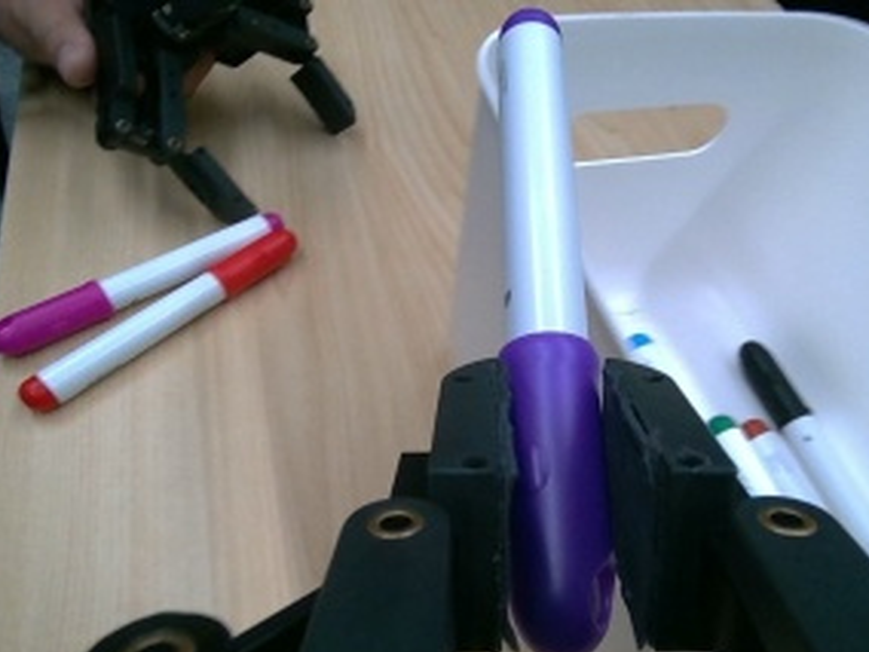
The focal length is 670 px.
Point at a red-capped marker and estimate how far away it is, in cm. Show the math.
Position in the image: (240, 270)
Opposite edges: (27, 402), (295, 237)
Size in pixels = sqrt((295 - 27)^2 + (402 - 237)^2) = 315 px
Actual size ≈ 13.4 cm
Depth = focal length * actual size / size in pixels = 670 * 13.4 / 315 = 28.5 cm
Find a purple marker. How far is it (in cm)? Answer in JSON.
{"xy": [564, 564], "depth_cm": 9.1}
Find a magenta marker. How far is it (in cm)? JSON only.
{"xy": [47, 322], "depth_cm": 27.7}
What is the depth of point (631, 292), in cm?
34.9
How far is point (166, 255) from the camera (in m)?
0.31
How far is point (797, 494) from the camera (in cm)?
29.3
